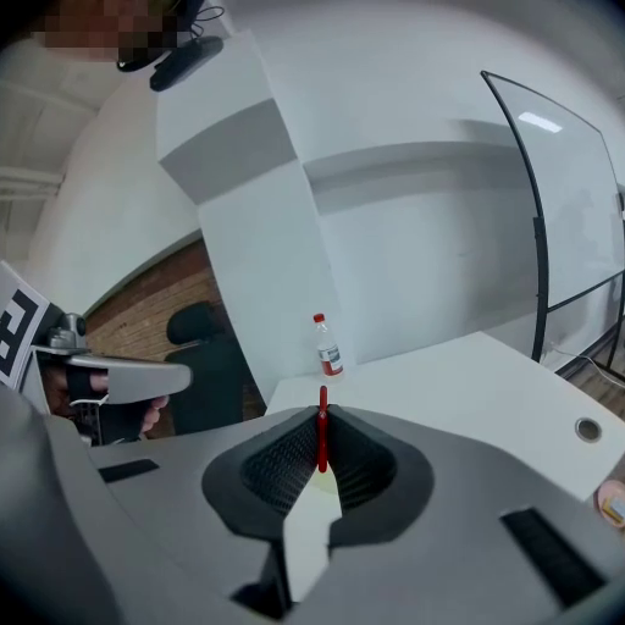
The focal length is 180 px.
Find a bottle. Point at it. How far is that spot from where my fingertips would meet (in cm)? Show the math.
Where the fingertips would meet: pixel (311, 398), depth ≈ 10.7 cm
Bottle: pixel (326, 346), depth ≈ 51.7 cm
Ahead = object depth − fingertip depth = 51.7 − 10.7 = 41.0 cm
Right of the fingertips ≈ 1.8 cm
Down from the fingertips ≈ 4.3 cm
Straight-line distance = √(ahead² + right² + down²) = √(41.0² + 1.8² + 4.3²) = 41.3 cm
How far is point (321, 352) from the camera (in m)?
0.52
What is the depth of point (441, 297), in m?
0.65
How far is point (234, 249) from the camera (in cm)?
54.3
